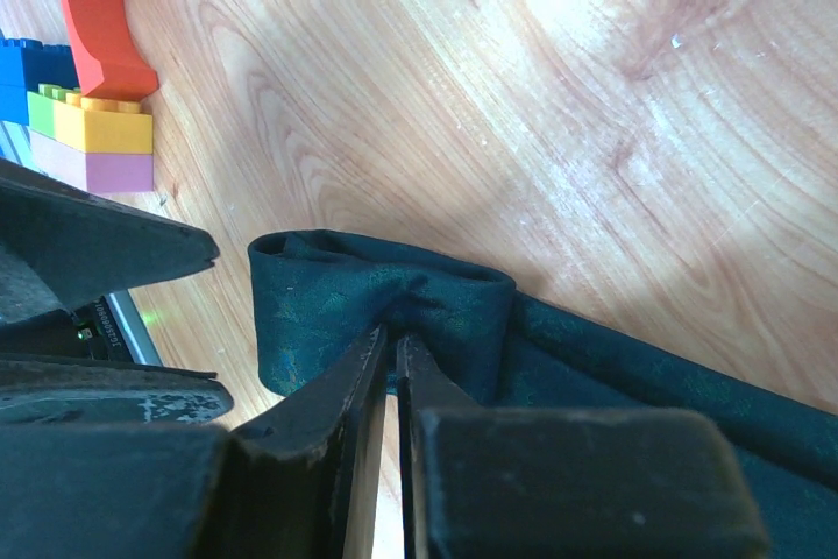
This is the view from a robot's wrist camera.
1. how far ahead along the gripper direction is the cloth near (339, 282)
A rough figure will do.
Around 1cm.
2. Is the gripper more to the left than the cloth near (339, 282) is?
No.
